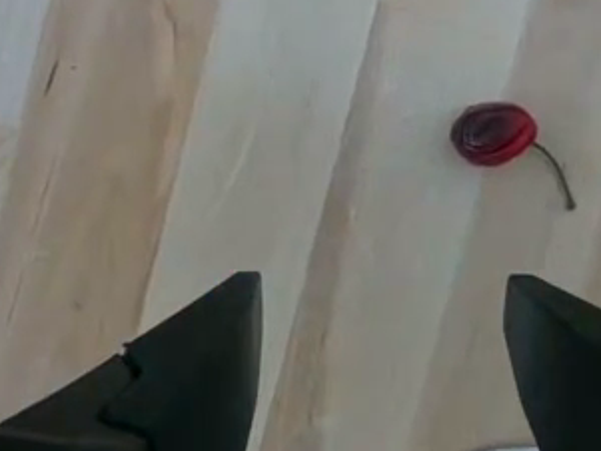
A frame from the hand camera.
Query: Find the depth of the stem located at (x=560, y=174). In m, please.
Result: 0.202m.
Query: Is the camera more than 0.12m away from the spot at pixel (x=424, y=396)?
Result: Yes.
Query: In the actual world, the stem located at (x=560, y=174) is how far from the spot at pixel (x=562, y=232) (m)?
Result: 0.019m.
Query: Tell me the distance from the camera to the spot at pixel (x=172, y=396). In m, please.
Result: 0.066m.
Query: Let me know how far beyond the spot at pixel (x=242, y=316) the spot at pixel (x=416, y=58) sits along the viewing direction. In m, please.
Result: 0.100m.
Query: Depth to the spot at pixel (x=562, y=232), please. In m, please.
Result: 0.205m.
